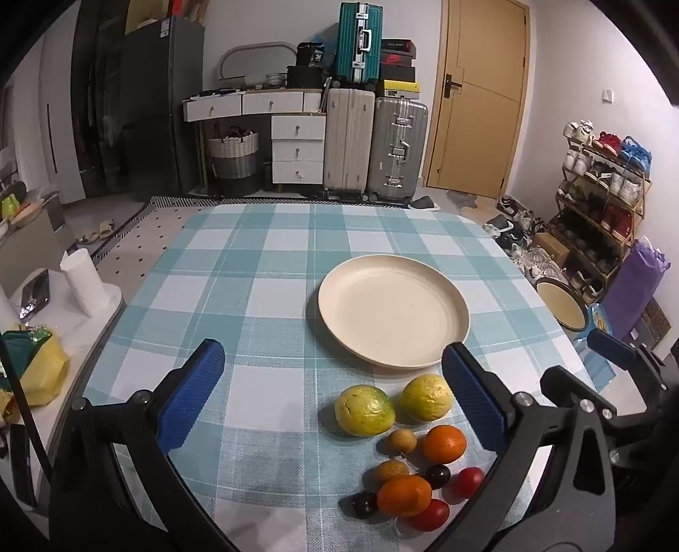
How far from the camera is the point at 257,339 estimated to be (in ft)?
1.078

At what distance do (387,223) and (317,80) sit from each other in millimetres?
1643

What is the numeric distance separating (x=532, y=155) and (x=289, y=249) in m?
2.855

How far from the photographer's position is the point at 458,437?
0.633 feet

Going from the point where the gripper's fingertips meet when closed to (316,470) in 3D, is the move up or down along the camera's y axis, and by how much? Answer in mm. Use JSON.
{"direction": "down", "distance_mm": 165}

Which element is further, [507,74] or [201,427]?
[507,74]

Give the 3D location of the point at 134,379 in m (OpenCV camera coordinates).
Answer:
(-0.266, 0.151, 0.247)

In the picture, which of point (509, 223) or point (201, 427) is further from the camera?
point (509, 223)

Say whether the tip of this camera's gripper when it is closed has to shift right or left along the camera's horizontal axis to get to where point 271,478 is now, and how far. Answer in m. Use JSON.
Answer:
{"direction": "left", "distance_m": 0.060}

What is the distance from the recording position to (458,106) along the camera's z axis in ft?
6.381

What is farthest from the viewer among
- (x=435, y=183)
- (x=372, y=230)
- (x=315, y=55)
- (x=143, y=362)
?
(x=435, y=183)

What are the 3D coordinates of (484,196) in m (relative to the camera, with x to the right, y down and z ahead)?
(1.696, -0.788, 2.519)

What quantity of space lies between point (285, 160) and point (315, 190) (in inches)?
14.91

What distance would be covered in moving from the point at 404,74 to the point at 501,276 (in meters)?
1.952

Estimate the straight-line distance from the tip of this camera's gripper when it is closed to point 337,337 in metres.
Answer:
0.189

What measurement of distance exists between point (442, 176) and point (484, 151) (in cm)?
57.6

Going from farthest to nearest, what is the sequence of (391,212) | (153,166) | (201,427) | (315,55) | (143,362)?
1. (153,166)
2. (315,55)
3. (391,212)
4. (143,362)
5. (201,427)

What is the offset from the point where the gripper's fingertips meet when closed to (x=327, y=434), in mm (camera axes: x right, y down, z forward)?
(-7, 141, 102)

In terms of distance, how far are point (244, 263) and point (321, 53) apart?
6.509ft

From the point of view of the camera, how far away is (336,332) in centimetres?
34.7

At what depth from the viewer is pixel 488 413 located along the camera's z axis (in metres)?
0.066

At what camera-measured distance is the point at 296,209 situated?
652mm

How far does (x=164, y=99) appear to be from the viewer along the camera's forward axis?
1.386 meters

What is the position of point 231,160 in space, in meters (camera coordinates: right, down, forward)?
(-0.814, -0.838, 1.834)

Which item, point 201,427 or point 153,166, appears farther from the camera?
point 153,166

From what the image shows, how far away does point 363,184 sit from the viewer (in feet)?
6.578

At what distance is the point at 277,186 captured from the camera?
7.053ft
